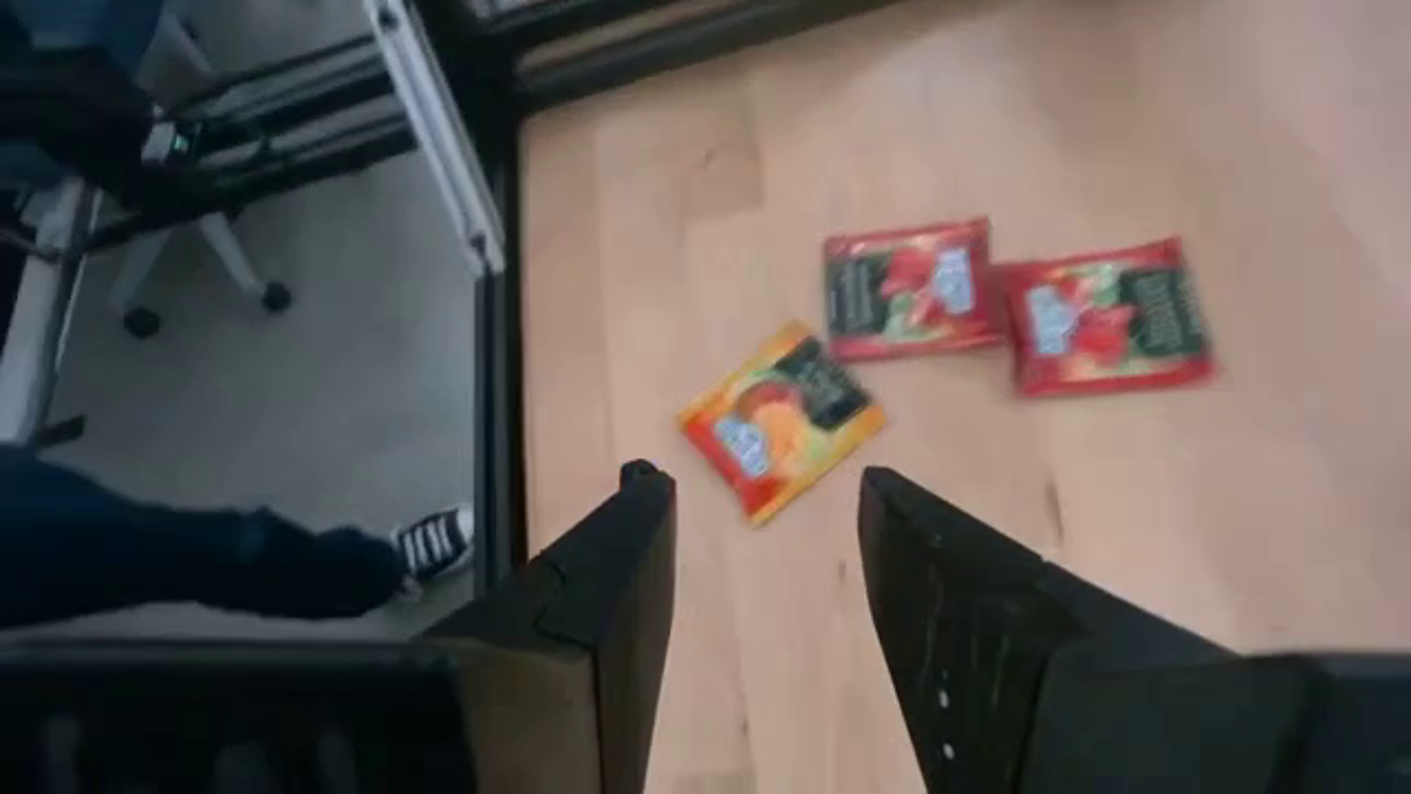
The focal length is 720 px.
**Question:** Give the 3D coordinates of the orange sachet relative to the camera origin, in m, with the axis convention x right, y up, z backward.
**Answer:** 0.034, -0.010, -0.329

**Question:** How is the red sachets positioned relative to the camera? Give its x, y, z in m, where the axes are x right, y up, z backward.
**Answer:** 0.142, 0.042, -0.318

